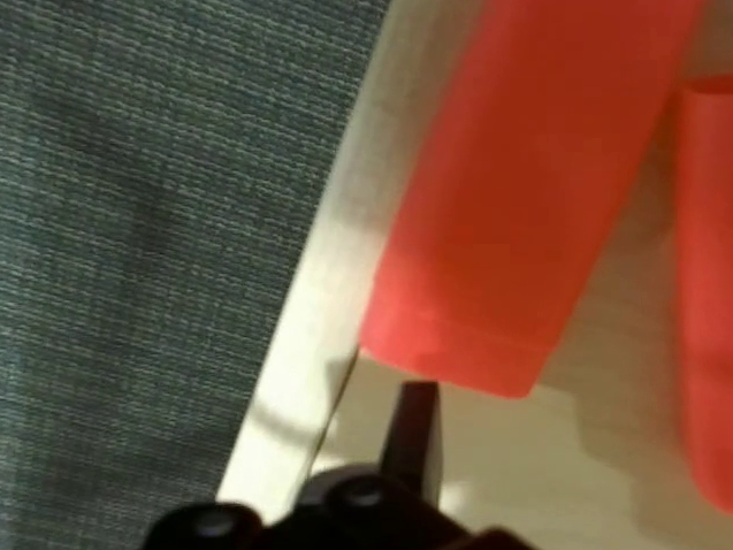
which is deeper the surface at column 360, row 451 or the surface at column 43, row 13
the surface at column 43, row 13

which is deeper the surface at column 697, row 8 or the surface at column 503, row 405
the surface at column 503, row 405

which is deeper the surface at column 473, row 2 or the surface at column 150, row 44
the surface at column 150, row 44

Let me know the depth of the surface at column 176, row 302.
996 mm

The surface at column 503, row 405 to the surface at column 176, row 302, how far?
827 mm

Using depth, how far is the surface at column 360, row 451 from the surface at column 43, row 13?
782 mm

